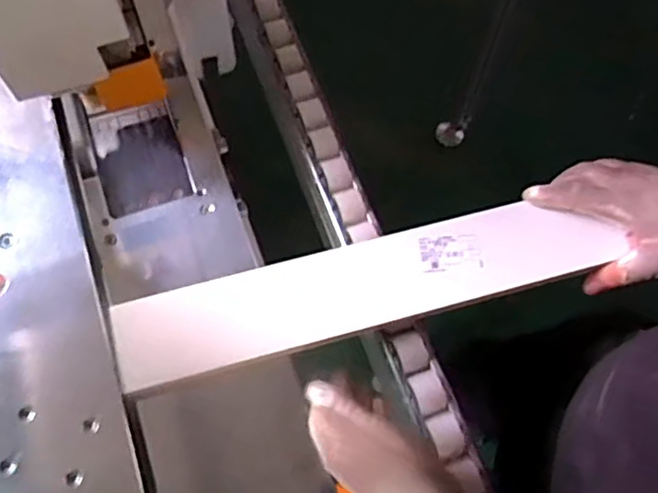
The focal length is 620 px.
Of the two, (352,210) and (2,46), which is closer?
(2,46)

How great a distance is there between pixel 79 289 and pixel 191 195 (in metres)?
0.133

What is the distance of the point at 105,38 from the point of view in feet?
1.743

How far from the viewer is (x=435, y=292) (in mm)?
541

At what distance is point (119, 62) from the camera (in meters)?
0.566

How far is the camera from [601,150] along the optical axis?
222.9cm

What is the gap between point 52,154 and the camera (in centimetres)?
59.5

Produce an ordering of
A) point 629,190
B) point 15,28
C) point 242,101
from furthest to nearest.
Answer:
point 242,101
point 629,190
point 15,28

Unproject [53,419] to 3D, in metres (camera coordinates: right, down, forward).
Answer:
(-0.218, 0.137, 0.493)

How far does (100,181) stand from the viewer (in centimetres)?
60.1

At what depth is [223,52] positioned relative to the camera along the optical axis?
56.33 inches

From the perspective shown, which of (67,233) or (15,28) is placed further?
(67,233)

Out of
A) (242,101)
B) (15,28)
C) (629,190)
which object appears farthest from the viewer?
(242,101)

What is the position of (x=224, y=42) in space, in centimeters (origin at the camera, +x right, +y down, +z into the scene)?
(-23.8, -46.3, 141.4)

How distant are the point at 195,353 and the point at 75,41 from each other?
0.921 feet

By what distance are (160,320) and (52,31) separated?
253mm

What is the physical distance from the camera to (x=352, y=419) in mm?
456

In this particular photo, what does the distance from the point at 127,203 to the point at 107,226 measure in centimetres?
2.9

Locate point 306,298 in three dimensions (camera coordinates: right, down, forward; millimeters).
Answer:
(-19, 45, 540)

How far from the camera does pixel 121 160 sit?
616mm

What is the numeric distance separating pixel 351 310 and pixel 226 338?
0.354ft

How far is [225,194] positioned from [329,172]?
105 mm

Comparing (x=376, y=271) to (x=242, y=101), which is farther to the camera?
(x=242, y=101)
